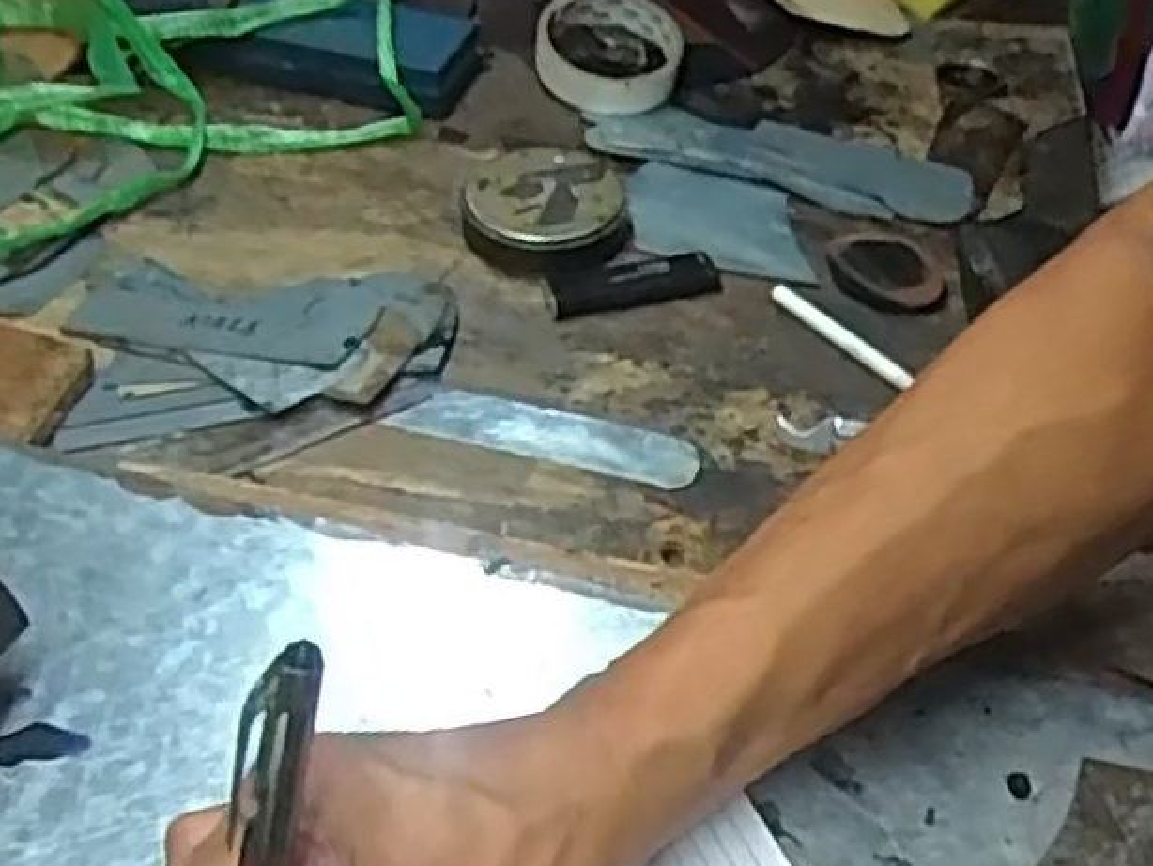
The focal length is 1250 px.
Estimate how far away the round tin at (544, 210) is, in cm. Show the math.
Endpoints: (459, 210), (629, 211)
True span ≈ 8.1 cm
Span in the image = √((629 − 459)² + (211 − 210)²) = 170 px
Depth = focal length × true span / span in the image = 1250 × 8.1 / 170 = 59.6 cm
